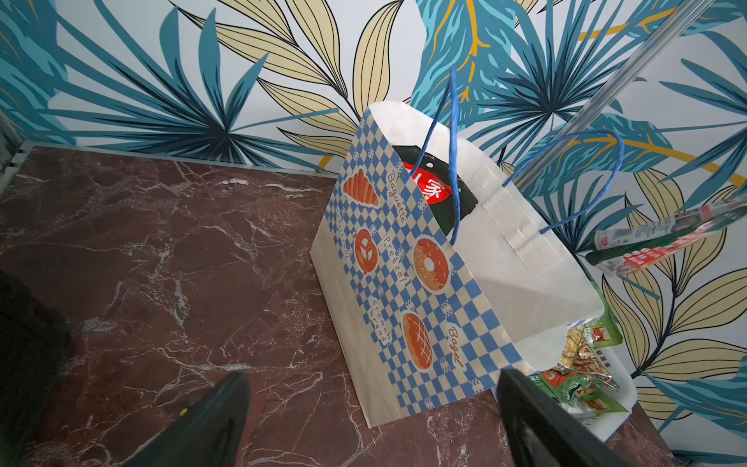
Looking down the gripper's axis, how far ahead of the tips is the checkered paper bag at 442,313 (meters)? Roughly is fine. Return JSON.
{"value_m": 0.11}
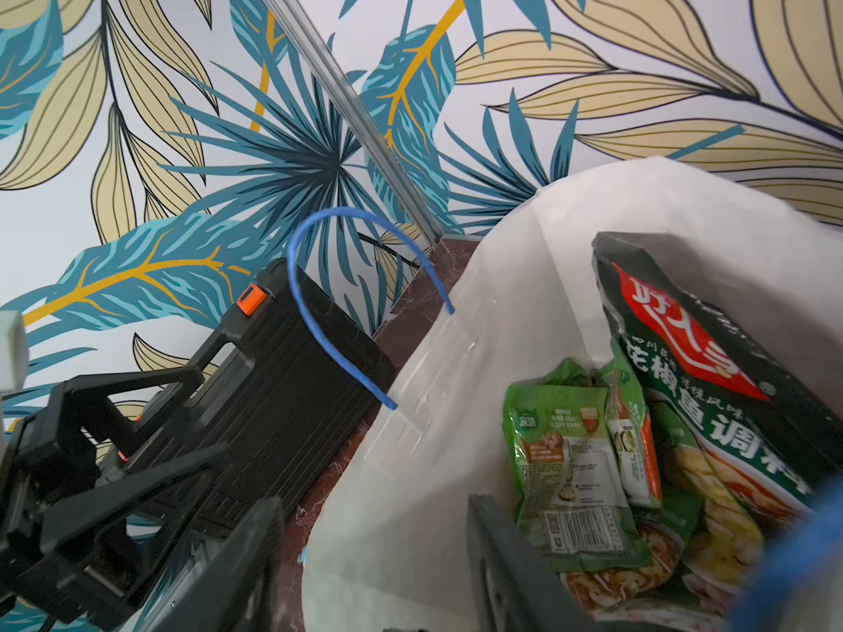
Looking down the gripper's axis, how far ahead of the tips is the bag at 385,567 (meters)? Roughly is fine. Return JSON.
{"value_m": 0.09}
